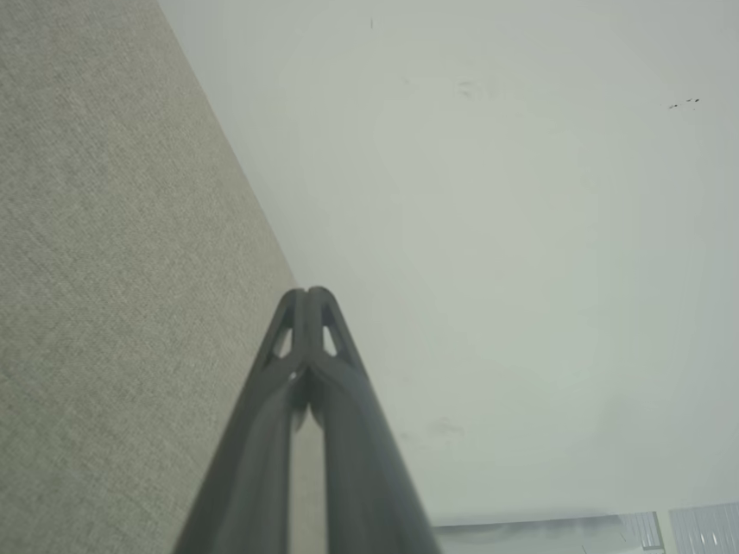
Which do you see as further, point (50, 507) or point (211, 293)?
point (211, 293)

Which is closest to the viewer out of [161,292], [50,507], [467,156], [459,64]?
[50,507]

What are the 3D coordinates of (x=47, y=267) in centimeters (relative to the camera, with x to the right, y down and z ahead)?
(-13.3, -0.4, 16.3)

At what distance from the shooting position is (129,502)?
0.18 metres

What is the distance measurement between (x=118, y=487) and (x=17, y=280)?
98mm

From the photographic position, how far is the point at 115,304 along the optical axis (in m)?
0.19

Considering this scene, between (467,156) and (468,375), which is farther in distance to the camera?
(468,375)

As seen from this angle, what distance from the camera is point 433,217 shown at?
0.65m

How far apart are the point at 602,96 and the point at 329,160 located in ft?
1.17

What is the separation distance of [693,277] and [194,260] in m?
0.80

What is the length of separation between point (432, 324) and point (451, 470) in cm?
50.9

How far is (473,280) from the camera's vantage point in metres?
0.73

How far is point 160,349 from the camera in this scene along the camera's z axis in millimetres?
217

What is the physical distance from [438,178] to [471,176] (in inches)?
1.80

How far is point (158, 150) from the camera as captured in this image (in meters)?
0.26

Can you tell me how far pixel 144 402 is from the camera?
0.651 feet

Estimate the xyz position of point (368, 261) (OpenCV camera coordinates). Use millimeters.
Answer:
(-3, -25, 699)

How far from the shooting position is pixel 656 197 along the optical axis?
64.6cm

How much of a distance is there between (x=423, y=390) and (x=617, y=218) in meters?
0.47

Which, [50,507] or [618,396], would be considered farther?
[618,396]

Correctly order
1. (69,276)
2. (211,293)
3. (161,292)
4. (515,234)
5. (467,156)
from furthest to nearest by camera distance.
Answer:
(515,234) → (467,156) → (211,293) → (161,292) → (69,276)

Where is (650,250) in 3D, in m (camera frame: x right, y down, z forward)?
(0.438, -0.042, 0.702)

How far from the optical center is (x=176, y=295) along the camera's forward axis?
24.2cm
